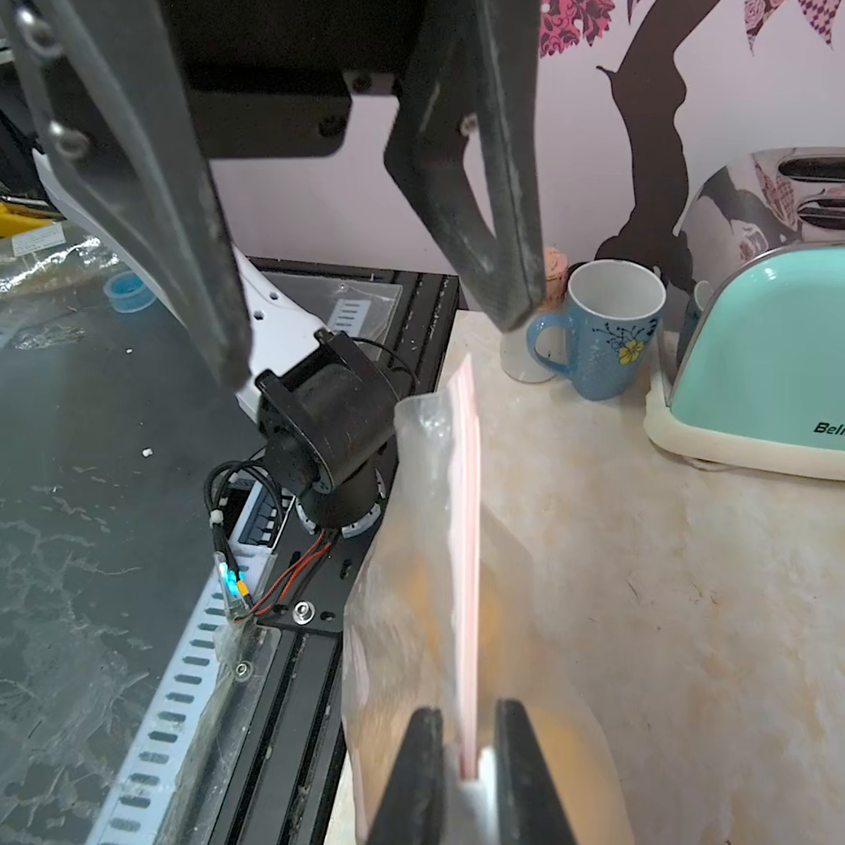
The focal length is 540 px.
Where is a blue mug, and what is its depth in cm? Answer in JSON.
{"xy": [608, 332], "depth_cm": 45.3}
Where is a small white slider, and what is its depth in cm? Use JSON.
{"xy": [474, 792], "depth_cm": 8.1}
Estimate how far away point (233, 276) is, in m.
0.090
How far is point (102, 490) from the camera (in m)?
0.460
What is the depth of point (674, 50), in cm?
46.6
